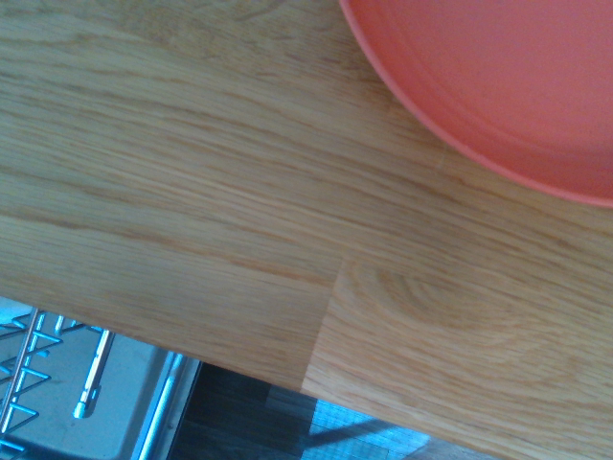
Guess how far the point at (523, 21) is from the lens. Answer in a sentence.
The camera's distance to the point at (523, 21) comes out to 20.4 cm.

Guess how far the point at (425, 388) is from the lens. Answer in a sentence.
The camera's distance to the point at (425, 388) comes out to 21.3 cm.

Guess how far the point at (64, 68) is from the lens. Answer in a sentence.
The camera's distance to the point at (64, 68) comes out to 21.6 cm.

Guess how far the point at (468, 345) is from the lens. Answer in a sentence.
The camera's distance to the point at (468, 345) comes out to 21.3 cm.

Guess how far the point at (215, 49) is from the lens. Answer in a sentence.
The camera's distance to the point at (215, 49) comes out to 21.4 cm.

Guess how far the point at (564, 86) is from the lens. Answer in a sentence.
The camera's distance to the point at (564, 86) comes out to 20.3 cm.

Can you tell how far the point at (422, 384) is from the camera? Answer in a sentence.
The depth of the point at (422, 384) is 21.3 cm.

